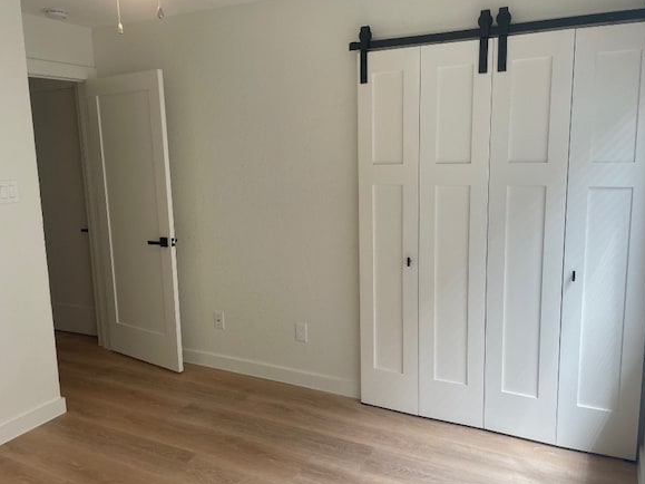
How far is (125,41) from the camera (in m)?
3.65

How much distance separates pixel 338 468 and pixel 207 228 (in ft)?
5.93

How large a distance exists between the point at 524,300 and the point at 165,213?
7.44 ft

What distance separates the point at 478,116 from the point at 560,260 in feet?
2.62

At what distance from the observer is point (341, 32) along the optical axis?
2921 mm

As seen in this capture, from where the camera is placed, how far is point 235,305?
3.57 m

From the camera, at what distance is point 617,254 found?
2.42 meters

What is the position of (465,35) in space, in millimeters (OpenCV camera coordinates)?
(701, -1016, 2585)

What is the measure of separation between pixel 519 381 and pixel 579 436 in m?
0.36

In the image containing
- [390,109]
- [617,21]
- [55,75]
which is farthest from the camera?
[55,75]

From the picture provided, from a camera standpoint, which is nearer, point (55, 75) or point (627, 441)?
point (627, 441)

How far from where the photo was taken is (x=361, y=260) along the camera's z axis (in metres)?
3.00

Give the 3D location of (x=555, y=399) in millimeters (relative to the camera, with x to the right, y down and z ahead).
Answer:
(1152, 780, 2617)

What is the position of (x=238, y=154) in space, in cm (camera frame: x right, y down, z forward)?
(-54, -56, 337)

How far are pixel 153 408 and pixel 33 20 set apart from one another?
254cm

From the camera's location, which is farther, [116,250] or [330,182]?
[116,250]

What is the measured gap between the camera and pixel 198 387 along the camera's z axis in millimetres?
3416

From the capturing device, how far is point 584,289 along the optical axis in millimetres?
2494

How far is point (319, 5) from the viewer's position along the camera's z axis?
9.71ft

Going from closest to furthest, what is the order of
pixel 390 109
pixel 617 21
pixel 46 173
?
pixel 617 21, pixel 390 109, pixel 46 173

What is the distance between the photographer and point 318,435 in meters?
2.80

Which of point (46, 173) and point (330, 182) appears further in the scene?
point (46, 173)

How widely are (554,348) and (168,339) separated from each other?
7.97ft
